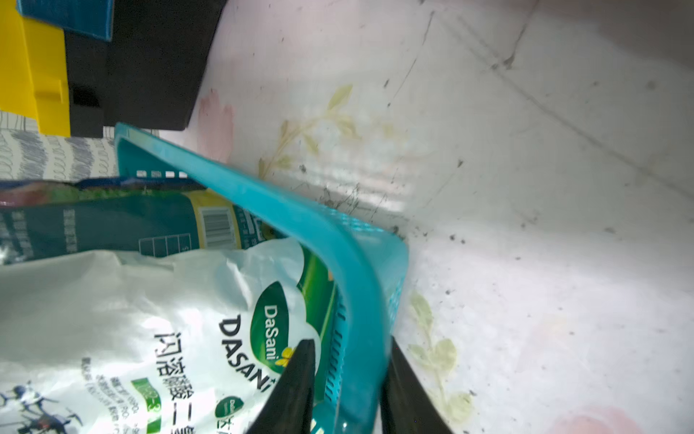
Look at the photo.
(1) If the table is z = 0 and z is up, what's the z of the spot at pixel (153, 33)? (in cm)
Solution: 6.4cm.
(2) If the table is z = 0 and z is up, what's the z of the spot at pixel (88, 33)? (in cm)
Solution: 11.6cm.
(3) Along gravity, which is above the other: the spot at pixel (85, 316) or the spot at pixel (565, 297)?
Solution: The spot at pixel (85, 316).
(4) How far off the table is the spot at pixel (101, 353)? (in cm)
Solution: 15.0cm.
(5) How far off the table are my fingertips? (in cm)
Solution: 9.1cm.
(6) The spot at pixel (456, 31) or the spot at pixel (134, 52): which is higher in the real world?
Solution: The spot at pixel (134, 52).
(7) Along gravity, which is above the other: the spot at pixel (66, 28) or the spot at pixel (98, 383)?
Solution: The spot at pixel (98, 383).
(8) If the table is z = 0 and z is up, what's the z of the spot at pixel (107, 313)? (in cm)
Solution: 14.6cm.
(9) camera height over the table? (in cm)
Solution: 15.8cm.
